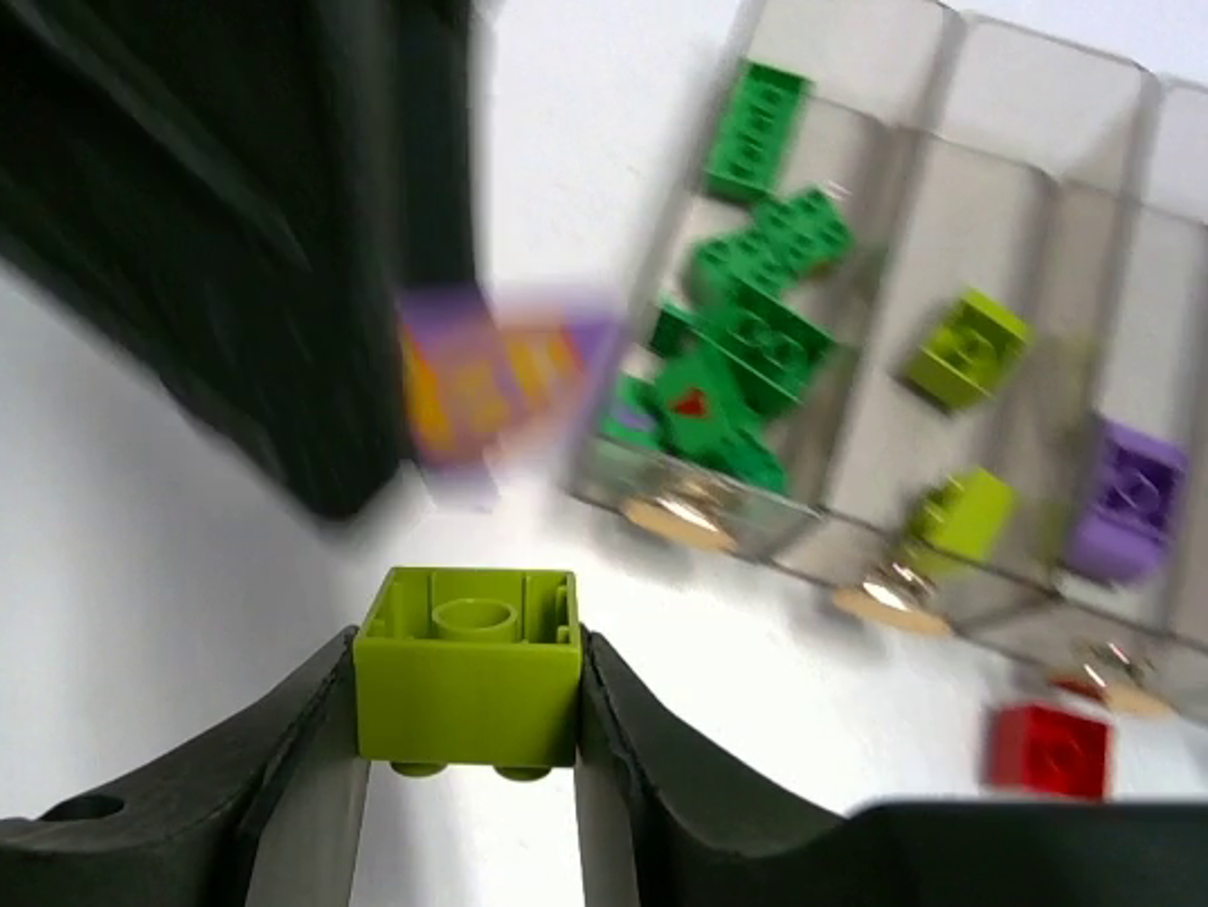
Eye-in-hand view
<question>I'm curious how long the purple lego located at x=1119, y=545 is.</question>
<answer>5.8 centimeters.</answer>
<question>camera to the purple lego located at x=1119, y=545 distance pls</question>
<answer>32.9 centimeters.</answer>
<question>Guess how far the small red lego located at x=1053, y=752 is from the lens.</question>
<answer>31.2 centimeters.</answer>
